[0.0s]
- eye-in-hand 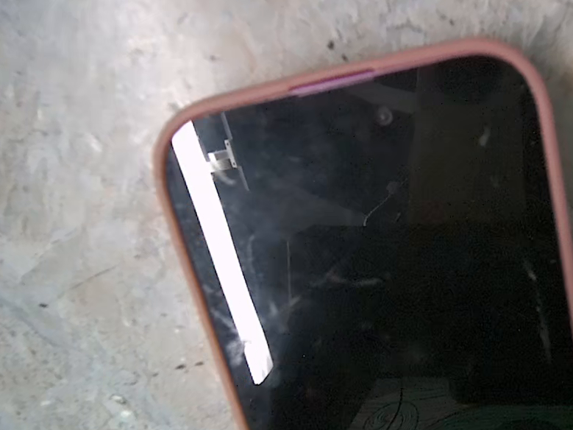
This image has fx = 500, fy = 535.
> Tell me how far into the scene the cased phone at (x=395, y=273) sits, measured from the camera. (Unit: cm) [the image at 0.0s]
9.7
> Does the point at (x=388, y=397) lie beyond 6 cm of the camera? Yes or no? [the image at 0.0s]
yes
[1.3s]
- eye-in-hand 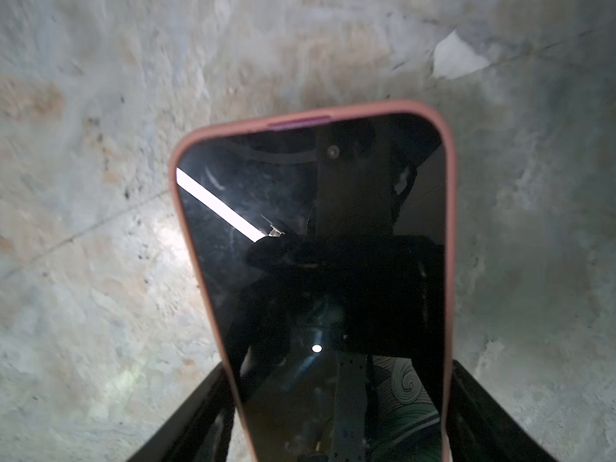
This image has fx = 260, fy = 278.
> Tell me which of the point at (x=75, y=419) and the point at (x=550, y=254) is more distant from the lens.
point at (x=75, y=419)
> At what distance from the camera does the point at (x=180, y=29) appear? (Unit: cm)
10.2
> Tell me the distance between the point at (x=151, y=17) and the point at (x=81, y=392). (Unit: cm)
16.2
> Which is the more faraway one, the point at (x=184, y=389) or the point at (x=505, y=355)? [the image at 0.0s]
point at (x=184, y=389)
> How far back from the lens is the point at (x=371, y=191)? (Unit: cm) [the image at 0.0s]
9.4
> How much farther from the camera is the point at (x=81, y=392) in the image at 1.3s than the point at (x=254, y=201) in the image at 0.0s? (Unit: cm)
4.1
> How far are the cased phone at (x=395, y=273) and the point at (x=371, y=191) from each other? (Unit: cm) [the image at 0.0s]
1.6
